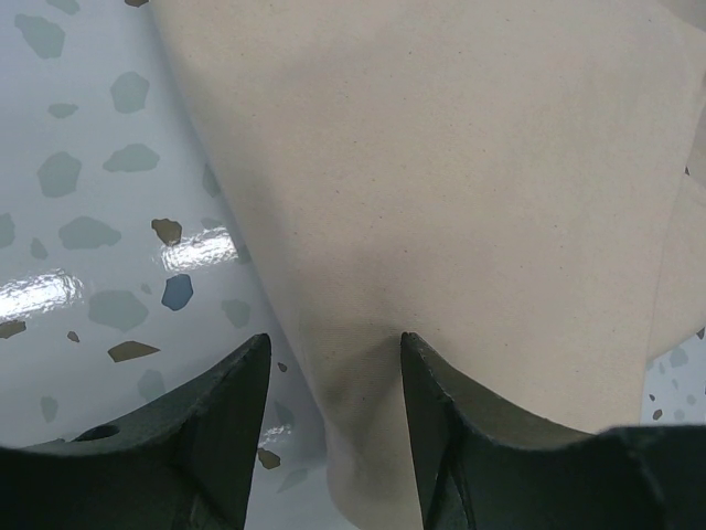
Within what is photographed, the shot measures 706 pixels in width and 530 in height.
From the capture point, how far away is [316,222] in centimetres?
16.0

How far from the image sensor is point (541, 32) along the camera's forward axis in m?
0.209

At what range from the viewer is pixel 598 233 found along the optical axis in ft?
0.661

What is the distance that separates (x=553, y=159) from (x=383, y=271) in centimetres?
10.1

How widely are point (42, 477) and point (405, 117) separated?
0.545 feet

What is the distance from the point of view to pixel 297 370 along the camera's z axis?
0.656 feet

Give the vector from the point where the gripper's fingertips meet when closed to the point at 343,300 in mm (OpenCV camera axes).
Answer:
(2, -12, 12)

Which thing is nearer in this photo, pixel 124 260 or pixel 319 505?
pixel 124 260

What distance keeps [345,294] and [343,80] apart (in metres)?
0.086

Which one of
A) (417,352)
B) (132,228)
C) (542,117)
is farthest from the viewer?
(542,117)

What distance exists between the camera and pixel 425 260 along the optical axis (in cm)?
17.0

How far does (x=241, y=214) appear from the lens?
0.166 metres

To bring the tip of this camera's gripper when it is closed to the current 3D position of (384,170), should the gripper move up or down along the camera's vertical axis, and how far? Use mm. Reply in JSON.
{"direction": "up", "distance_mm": 63}

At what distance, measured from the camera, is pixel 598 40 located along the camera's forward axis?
223 millimetres

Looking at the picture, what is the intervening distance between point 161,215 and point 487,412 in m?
0.157

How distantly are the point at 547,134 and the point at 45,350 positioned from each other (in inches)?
9.13

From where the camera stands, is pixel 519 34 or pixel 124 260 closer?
pixel 124 260

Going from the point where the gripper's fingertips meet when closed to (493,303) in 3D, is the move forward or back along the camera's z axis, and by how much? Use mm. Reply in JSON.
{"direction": "forward", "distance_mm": 29}

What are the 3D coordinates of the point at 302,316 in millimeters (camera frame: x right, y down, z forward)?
(-21, 17, 158)

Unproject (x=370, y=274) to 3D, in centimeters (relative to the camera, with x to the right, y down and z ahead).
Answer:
(0.4, 0.2, 16.4)

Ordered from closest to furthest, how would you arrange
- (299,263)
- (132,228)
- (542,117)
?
(299,263) → (132,228) → (542,117)

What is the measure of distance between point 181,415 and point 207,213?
12.6 cm

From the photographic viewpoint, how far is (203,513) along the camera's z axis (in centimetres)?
7.9

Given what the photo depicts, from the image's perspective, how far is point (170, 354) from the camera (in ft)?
0.591

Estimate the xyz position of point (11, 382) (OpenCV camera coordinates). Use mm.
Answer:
(-130, 43, 159)

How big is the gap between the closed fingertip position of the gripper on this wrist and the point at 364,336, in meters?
0.017

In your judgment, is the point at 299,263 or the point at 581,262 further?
the point at 581,262
